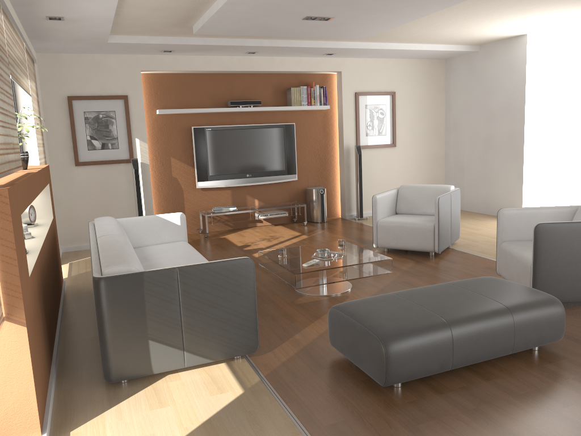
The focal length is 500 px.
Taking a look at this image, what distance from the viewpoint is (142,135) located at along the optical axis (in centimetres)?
678

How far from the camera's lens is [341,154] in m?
8.06

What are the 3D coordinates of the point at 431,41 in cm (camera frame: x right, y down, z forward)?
(201, -251, 716)

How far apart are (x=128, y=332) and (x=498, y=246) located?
3.18 m

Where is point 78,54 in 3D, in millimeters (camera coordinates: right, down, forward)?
(-2685, -2061, 6358)

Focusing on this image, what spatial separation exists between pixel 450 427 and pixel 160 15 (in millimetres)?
4454

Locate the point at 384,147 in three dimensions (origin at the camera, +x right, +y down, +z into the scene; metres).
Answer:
(1.54, -1.15, 8.24)

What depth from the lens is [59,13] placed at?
14.4ft

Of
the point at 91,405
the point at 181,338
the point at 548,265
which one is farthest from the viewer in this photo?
the point at 548,265

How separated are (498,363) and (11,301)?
259 cm

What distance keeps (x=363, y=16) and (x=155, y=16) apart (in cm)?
208

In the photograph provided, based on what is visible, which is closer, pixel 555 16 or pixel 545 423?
pixel 545 423

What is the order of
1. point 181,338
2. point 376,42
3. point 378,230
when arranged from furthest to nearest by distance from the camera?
point 376,42 > point 378,230 > point 181,338

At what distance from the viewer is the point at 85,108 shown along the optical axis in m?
6.47

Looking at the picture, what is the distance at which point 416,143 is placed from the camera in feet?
27.8

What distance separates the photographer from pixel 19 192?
2.48 meters

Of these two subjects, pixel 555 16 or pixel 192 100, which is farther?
pixel 192 100

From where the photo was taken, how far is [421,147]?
335 inches

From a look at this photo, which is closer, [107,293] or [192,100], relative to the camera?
[107,293]

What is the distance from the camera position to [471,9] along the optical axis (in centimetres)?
533

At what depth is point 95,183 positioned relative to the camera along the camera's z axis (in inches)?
261

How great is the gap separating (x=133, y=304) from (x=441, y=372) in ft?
5.81

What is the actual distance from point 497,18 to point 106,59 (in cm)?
481
